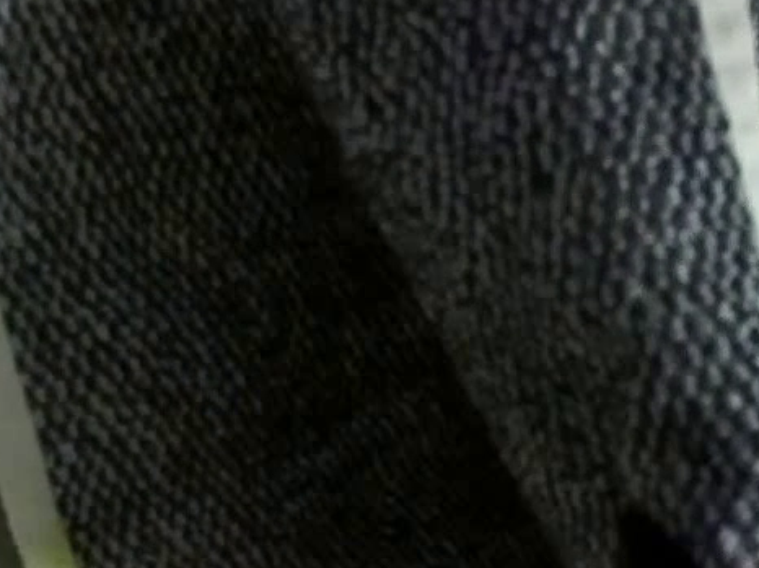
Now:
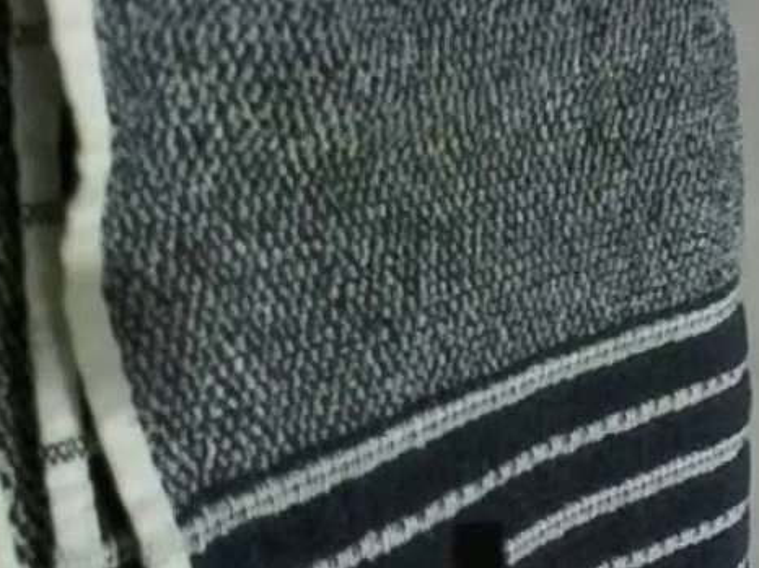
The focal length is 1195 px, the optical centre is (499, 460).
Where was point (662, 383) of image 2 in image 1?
hidden
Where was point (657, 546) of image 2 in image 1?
hidden
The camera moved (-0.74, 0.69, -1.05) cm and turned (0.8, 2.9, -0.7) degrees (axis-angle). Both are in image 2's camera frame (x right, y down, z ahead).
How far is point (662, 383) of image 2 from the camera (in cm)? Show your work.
Match in image 1: hidden, so can't triangulate
Depth by eye: about 33.1 cm
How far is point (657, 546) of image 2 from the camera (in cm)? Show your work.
Match in image 1: hidden, so can't triangulate
Depth by eye: about 33.6 cm
